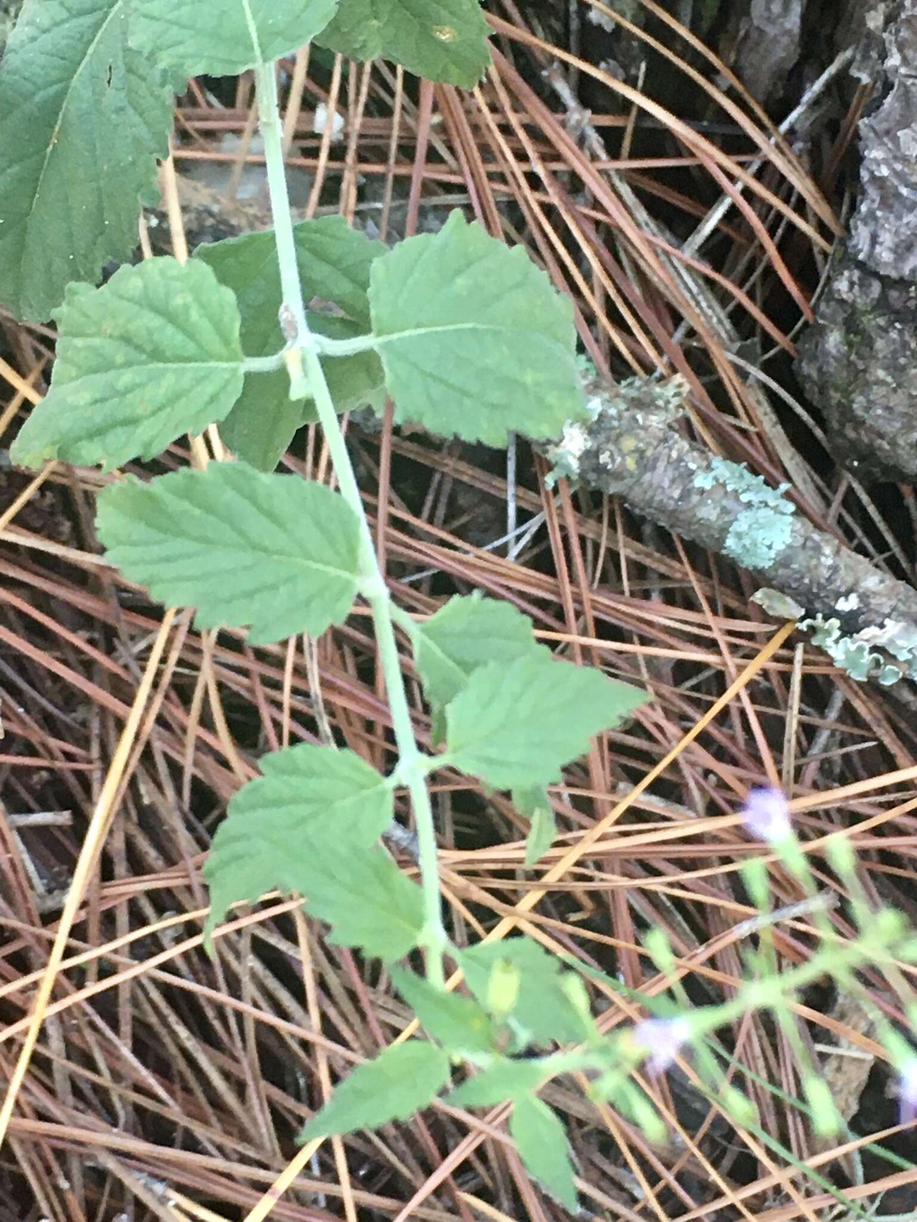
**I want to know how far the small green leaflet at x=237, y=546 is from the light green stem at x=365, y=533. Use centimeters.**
1.7 cm.

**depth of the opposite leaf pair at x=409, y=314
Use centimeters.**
18.8 cm.

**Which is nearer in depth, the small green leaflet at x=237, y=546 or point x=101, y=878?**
The small green leaflet at x=237, y=546.

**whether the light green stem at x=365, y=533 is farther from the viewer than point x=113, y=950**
Nope.

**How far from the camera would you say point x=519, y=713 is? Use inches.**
6.8 in.

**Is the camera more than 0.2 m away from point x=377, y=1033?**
Yep.

